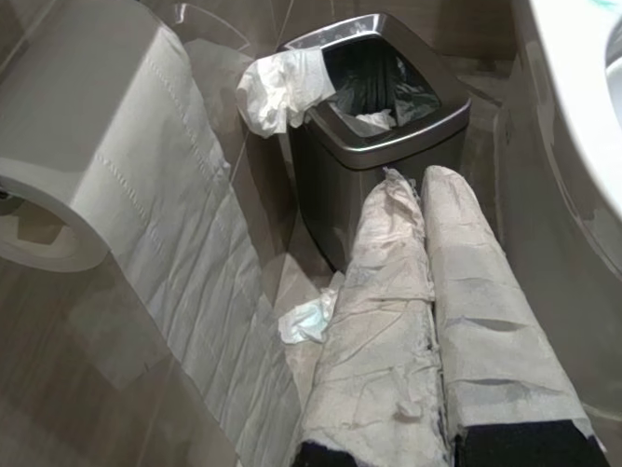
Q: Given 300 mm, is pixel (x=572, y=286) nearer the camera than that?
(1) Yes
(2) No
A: (2)
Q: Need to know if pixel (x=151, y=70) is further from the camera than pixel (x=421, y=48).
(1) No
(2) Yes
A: (1)
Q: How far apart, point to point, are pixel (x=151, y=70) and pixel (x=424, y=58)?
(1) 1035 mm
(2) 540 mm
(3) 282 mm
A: (2)
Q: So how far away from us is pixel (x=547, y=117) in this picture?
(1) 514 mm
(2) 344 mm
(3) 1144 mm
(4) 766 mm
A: (1)
